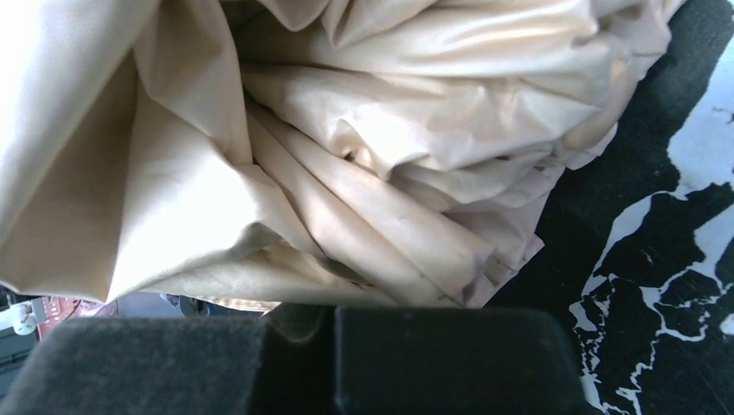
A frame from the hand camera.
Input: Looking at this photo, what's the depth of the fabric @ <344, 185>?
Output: 75 mm.
